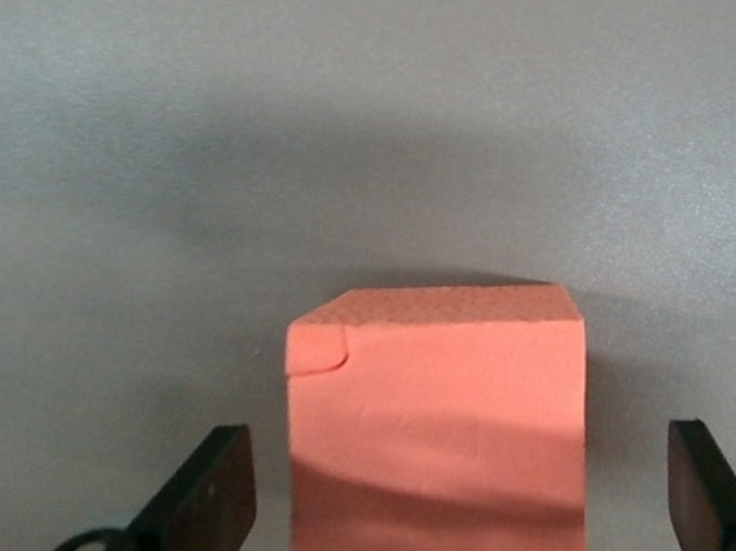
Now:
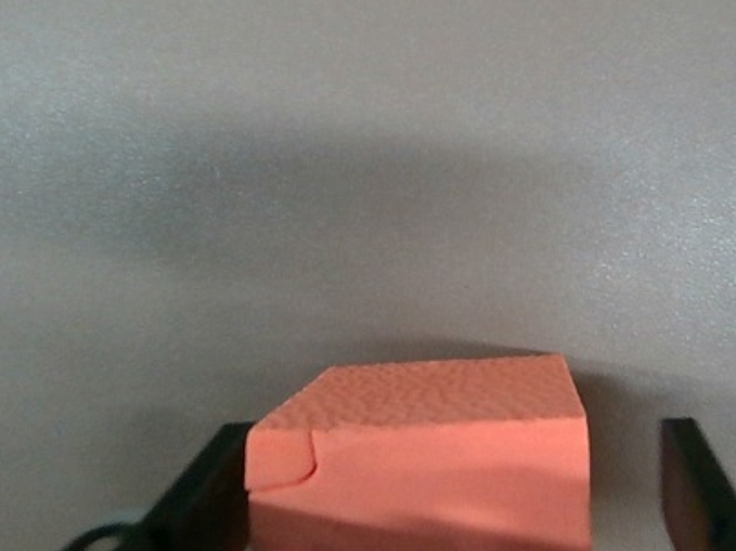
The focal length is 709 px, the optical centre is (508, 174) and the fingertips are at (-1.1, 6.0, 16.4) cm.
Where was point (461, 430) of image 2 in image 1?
[475, 328]
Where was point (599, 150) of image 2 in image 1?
[602, 101]
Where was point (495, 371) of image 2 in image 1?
[502, 293]
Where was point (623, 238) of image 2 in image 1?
[621, 181]
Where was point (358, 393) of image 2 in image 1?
[380, 304]
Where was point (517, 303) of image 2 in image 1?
[521, 249]
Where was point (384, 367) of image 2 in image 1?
[400, 290]
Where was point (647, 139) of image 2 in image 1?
[646, 92]
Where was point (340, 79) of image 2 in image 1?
[356, 52]
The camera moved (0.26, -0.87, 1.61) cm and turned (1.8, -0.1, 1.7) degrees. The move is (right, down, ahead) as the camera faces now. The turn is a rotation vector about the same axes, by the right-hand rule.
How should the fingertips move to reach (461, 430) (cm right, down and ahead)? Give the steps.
Same point in image 1: (475, 328)
Lens distortion: small
Corrected for the turn = (475, 328) rotated by (-1.8, 0.1, -1.7) degrees = (481, 352)
Parallax in y = 352 - 430 = -78 px
Pixels from centre = 352 - 174 = 178 px
Depth = (focal length * move down - pixels from centre * move ahead) / parallax = (709 * (-0.87) - 178 * 1.61) / (-78) = (-616.83 - 286.58) / (-78) = -903.41 / (-78) = 11.6 cm
Right of the camera = (x - centre x) * depth / focal length = (461 - 508) * 11.6 / 709 = -0.8 cm
Down from the camera = (y - centre y) * depth / focal length = (430 - 174) * 11.6 / 709 = 4.2 cm
Offset = (right, down, depth) - fingertips = (-0.8, 4.2, 11.6) - (-1.1, 6.0, 16.4) = (0.3, -1.8, -4.8) cm
Between the fingers? no
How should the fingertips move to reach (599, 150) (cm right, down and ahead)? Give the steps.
Same point in image 1: (602, 101)
Lens distortion: small
Corrected for the turn = (602, 101) rotated by (-1.8, 0.1, -1.7) degrees = (601, 121)
Parallax in y = 121 - 150 = -29 px
Pixels from centre = 121 - 174 = -53 px
Depth = (focal length * move down - pixels from centre * move ahead) / parallax = (709 * (-0.87) - (-53) * 1.61) / (-29) = (-616.83 - (-85.33)) / (-29) = -531.5 / (-29) = 18.3 cm
Right of the camera = (x - centre x) * depth / focal length = (599 - 508) * 18.3 / 709 = 2.3 cm
Down from the camera = (y - centre y) * depth / focal length = (150 - 174) * 18.3 / 709 = -0.6 cm
Offset = (right, down, depth) - fingertips = (2.3, -0.6, 18.3) - (-1.1, 6.0, 16.4) = (3.4, -6.6, 1.9) cm
Between the fingers? no
